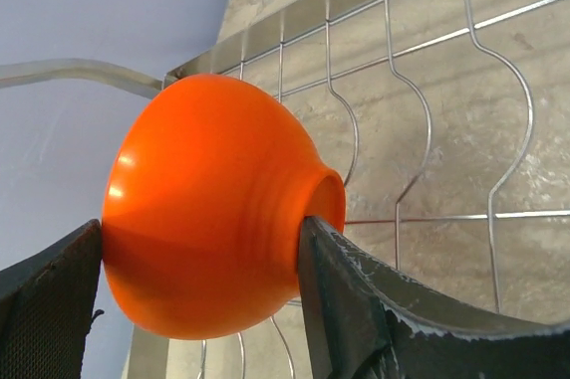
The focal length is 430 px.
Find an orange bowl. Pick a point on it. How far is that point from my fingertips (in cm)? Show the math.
Where the fingertips would meet: pixel (208, 224), depth ≈ 14.8 cm
Orange bowl: pixel (219, 177), depth ≈ 14.1 cm
Forward = object depth - fingertip depth = 14.1 - 14.8 = -0.7 cm
Right of the fingertips ≈ 0.4 cm
Down from the fingertips ≈ -1.7 cm
Total distance = sqrt(forward^2 + right^2 + down^2) = sqrt((-0.7)^2 + 0.4^2 + (-1.7)^2) = 1.9 cm
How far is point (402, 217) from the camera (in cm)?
24.0
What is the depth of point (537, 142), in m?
0.20
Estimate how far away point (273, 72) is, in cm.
35.7
